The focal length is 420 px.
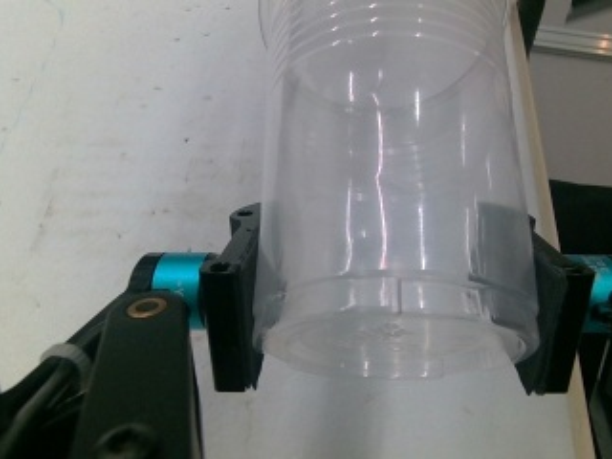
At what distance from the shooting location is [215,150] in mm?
240

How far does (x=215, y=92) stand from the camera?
0.258 meters

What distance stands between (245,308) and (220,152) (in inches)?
6.77

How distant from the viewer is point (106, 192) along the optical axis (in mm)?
232

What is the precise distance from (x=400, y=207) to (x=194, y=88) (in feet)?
0.727

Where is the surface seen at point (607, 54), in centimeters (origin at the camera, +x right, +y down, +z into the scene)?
(70.2, -40.9, 90.5)

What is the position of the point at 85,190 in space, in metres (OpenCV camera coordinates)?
(-0.118, -0.021, 0.234)

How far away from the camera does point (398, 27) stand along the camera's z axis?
7.7 cm

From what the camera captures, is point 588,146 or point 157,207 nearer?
point 157,207

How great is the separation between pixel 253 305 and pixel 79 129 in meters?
0.217

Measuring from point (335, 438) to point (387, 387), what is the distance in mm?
31

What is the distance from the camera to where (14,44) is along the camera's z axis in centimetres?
28.1

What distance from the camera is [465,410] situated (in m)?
0.177

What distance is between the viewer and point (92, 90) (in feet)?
0.863

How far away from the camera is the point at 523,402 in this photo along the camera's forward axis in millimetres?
177

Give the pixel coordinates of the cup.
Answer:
(398, 203)

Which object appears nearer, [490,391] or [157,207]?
[490,391]

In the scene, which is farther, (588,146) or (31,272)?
(588,146)
